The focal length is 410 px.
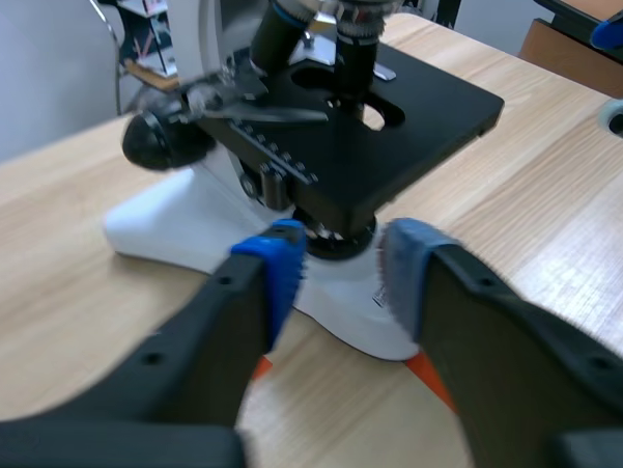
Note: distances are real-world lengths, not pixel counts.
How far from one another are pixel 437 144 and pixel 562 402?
0.156m

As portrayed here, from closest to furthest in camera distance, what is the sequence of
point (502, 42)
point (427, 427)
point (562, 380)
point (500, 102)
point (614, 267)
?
point (562, 380), point (500, 102), point (427, 427), point (614, 267), point (502, 42)

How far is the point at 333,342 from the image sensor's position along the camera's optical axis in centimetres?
33.2

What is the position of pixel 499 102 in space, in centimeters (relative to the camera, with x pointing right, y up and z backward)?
(10.8, 7.6, -23.5)

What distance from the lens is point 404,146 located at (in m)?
0.206

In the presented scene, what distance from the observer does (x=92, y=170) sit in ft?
1.526

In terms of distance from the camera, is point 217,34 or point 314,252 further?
point 314,252

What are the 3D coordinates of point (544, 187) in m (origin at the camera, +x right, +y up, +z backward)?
(0.266, 0.053, -0.465)

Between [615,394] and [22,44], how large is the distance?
145.6 centimetres

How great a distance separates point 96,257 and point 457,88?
0.340 meters

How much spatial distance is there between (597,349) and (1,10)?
143.1cm

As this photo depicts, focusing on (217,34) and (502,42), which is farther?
(502,42)

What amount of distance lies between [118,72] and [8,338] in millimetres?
1125

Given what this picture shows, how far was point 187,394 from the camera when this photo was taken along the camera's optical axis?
7.5 cm

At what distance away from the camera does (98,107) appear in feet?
4.411

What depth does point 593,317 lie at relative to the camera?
355mm

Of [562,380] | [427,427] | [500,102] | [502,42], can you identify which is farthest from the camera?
[502,42]

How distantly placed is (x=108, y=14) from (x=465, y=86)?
1.274 m

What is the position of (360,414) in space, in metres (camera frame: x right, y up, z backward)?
(0.036, -0.133, -0.296)

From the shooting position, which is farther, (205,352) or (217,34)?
(217,34)

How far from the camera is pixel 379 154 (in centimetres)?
20.1

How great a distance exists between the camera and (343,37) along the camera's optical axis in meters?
0.199

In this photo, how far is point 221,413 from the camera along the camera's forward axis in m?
0.092
